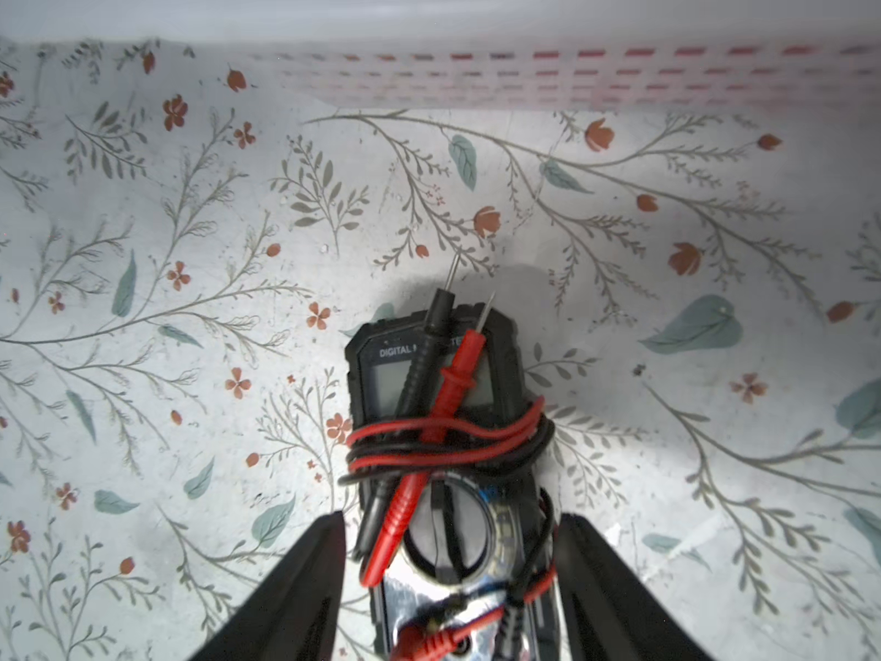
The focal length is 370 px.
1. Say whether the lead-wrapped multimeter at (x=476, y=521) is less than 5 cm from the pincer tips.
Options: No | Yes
Yes
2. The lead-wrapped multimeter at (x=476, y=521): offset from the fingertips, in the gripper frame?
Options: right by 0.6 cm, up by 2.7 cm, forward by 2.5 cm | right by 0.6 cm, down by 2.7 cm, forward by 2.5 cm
right by 0.6 cm, down by 2.7 cm, forward by 2.5 cm
